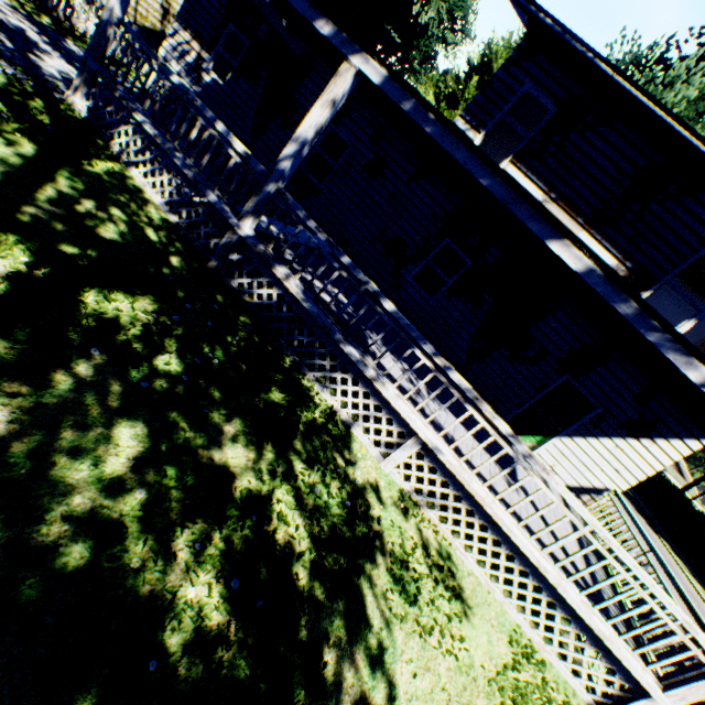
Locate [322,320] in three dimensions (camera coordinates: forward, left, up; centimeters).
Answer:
(608, 52, 56)

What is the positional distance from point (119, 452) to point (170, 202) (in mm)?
6357

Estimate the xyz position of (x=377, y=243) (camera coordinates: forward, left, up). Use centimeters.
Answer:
(1070, -75, 329)

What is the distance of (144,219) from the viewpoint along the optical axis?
21.2 ft

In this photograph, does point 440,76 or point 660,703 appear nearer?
point 660,703

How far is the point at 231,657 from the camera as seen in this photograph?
110 inches

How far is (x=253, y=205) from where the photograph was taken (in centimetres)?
634

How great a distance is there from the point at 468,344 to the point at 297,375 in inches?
229

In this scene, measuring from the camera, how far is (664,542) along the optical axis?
2419cm

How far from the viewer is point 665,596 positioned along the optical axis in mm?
4965

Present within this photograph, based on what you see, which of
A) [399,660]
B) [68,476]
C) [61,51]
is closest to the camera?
[68,476]

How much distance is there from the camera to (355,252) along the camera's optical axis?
432 inches

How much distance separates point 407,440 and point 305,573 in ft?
9.35

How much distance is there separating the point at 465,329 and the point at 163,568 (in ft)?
29.6

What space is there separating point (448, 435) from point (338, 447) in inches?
87.7

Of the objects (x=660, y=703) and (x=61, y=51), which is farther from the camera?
(x=61, y=51)

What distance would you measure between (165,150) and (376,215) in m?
5.76

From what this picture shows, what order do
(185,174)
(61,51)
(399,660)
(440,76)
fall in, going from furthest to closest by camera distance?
(440,76) → (61,51) → (185,174) → (399,660)

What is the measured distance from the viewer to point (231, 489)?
382cm

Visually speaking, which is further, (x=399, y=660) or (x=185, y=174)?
(x=185, y=174)

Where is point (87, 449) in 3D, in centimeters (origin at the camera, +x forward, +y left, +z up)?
(310, 233, -86)

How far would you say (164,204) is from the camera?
721cm

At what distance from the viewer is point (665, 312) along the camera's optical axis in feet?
40.8
